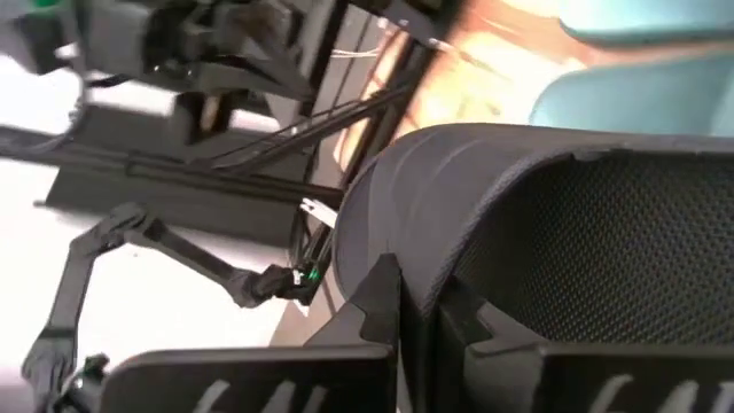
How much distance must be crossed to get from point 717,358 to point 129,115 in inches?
147.97

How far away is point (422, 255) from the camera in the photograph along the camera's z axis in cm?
8.7

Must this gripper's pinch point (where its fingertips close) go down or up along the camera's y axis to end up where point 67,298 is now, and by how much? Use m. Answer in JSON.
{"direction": "down", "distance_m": 0.127}

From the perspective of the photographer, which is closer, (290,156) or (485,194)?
(485,194)

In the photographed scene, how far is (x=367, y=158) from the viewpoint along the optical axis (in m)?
0.673

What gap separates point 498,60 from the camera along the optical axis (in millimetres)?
454

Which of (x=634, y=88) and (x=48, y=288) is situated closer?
(x=634, y=88)

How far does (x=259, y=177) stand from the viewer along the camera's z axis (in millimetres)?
601

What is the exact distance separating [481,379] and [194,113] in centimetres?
32.8

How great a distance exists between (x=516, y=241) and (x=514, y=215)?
0.010 metres

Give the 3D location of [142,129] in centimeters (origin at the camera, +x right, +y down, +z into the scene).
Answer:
(-192.2, -65.9, 305.2)

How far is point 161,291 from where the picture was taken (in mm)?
2980

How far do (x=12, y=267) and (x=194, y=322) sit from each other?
128.2 cm

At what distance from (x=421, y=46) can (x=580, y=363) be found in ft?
1.938

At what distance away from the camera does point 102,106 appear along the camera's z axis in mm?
3010

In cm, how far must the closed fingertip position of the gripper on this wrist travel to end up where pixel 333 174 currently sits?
69.3

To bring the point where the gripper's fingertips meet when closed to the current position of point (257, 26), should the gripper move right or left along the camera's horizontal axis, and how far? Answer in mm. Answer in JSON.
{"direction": "left", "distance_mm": 96}

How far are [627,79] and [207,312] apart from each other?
11.567ft

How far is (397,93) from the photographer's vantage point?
59.0 cm

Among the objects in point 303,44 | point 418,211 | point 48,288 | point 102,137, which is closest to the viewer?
point 418,211

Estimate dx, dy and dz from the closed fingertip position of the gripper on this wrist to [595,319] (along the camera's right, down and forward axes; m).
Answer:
(0.071, 0.023, 0.027)

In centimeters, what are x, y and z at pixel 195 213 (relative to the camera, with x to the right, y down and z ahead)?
(-141.6, 4.4, 292.6)

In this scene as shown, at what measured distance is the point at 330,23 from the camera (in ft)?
2.811

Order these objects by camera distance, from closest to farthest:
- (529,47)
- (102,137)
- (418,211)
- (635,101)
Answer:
1. (418,211)
2. (635,101)
3. (529,47)
4. (102,137)

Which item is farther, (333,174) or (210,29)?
(333,174)

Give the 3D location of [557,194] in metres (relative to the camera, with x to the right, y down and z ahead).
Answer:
(0.070, -0.005, 0.140)

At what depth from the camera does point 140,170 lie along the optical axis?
52.2cm
